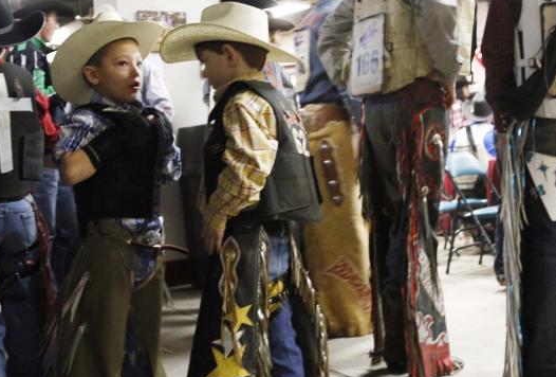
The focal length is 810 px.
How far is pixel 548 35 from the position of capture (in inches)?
106

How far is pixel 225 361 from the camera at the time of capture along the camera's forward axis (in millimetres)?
2159

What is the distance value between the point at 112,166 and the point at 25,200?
14.8 inches

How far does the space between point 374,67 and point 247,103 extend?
1.03 metres

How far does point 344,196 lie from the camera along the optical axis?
386 cm

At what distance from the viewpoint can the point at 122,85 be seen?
7.74ft

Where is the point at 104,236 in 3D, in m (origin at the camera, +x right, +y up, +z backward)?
(-0.48, -0.13, -2.27)

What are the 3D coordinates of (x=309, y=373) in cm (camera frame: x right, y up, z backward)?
(9, -55, -240)

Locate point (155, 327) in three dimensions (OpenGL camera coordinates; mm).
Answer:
(-357, -407, -2383)

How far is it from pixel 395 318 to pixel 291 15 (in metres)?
12.5

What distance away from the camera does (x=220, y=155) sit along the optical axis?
221 centimetres

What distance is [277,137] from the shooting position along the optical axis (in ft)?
7.25

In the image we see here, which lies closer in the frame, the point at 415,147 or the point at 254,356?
the point at 254,356

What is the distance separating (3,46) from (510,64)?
1.67 m

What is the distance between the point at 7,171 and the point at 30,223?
0.18 meters

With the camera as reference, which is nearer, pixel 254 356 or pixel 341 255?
pixel 254 356

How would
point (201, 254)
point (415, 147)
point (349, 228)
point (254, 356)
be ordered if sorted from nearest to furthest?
point (254, 356) → point (415, 147) → point (349, 228) → point (201, 254)

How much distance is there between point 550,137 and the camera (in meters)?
2.72

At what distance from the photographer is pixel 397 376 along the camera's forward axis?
3148 mm

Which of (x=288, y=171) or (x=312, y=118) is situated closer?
(x=288, y=171)

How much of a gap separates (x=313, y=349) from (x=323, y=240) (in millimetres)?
1466

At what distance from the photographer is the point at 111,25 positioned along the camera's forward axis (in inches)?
91.4

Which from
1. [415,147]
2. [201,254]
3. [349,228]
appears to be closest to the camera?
[415,147]
